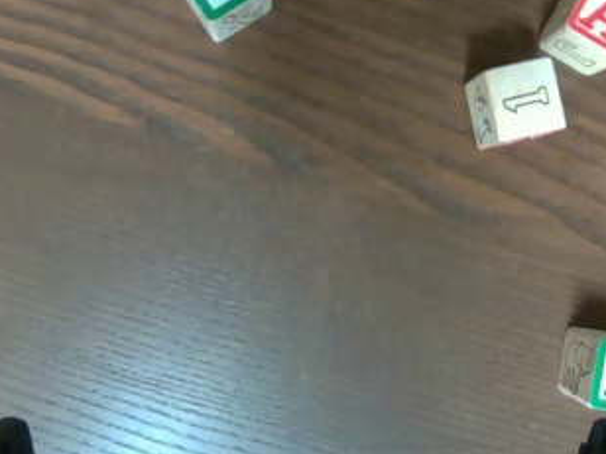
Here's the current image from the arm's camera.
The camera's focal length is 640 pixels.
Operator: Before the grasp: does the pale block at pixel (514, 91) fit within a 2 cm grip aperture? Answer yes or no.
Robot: no
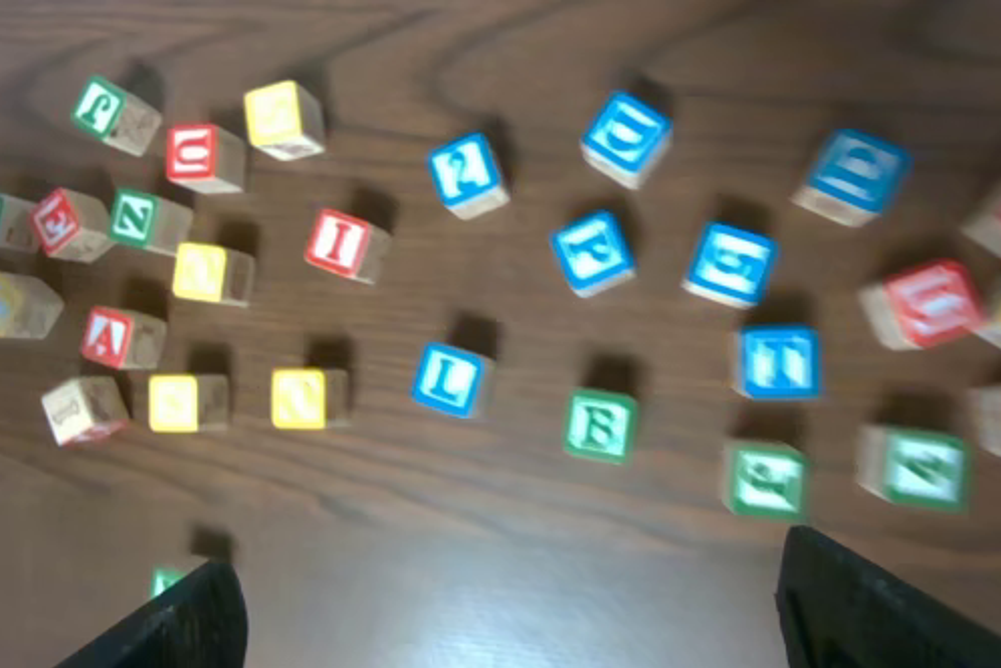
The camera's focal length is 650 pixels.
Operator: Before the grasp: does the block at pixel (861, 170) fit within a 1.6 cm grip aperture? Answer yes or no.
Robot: no
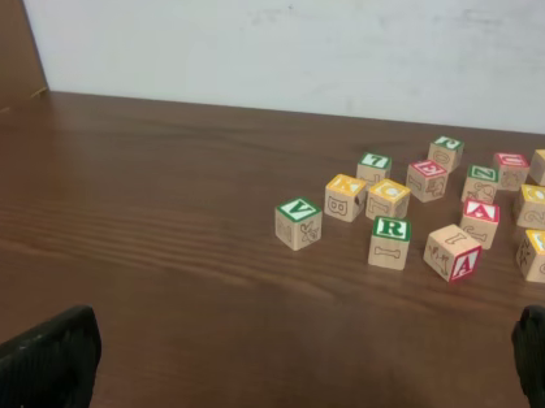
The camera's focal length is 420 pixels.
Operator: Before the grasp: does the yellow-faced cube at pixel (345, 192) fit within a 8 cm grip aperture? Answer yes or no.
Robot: yes
